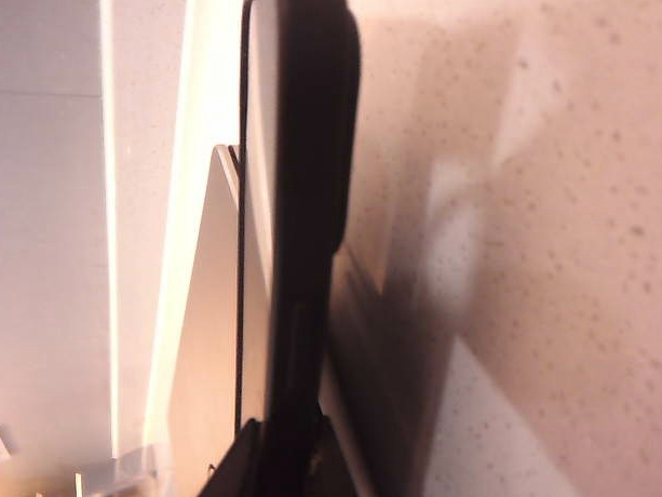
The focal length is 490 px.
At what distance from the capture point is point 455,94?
3.74 inches

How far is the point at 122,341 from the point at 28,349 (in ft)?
0.35

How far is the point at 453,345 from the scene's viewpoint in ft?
0.33

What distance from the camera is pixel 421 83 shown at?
102mm

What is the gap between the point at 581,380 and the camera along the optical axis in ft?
0.25

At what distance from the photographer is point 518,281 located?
0.09 m

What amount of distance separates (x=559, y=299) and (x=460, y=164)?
0.03 m

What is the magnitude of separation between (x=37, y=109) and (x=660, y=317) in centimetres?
41.8

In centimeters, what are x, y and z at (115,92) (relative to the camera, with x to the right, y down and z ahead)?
(-16.2, -11.7, 37.3)

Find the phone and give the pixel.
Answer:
(300, 206)

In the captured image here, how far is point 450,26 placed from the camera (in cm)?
9.4

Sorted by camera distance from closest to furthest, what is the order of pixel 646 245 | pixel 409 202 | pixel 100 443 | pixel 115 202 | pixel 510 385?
pixel 646 245 → pixel 510 385 → pixel 409 202 → pixel 115 202 → pixel 100 443

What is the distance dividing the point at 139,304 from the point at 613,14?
486mm

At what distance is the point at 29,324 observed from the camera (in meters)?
0.57

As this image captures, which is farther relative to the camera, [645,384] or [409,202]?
[409,202]

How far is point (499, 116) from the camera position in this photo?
0.283 ft

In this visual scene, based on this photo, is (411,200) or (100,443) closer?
(411,200)

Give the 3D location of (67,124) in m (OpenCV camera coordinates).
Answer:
(-0.205, -0.096, 0.386)
